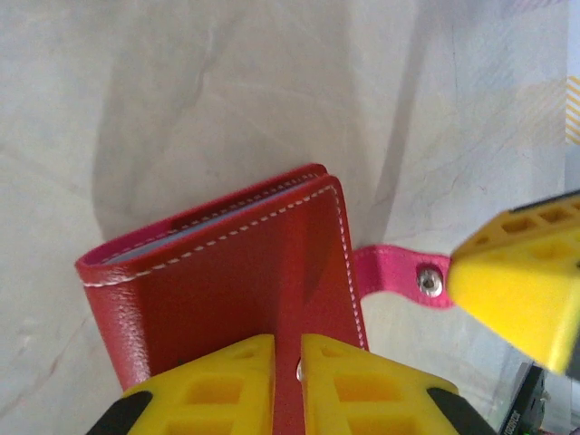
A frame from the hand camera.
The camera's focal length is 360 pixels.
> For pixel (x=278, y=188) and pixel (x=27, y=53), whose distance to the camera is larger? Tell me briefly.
Between pixel (x=27, y=53) and pixel (x=278, y=188), the one that lies farther from the camera is pixel (x=278, y=188).
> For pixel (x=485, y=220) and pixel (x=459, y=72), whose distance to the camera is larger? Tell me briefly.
Between pixel (x=459, y=72) and pixel (x=485, y=220), the one that lies farther from the camera is pixel (x=485, y=220).
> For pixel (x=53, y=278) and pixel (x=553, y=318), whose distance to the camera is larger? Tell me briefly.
Between pixel (x=553, y=318) and pixel (x=53, y=278), the one that lies farther from the camera is pixel (x=553, y=318).
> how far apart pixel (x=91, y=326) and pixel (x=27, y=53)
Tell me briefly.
From pixel (x=91, y=326) to pixel (x=27, y=53) it is 6 centimeters.
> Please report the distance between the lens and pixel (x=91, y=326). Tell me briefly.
Pixel (x=91, y=326) sits 8 centimeters from the camera.
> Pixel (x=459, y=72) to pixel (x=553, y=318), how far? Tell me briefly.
Straight-line distance, pixel (x=459, y=72) to pixel (x=553, y=318): 15 centimeters.
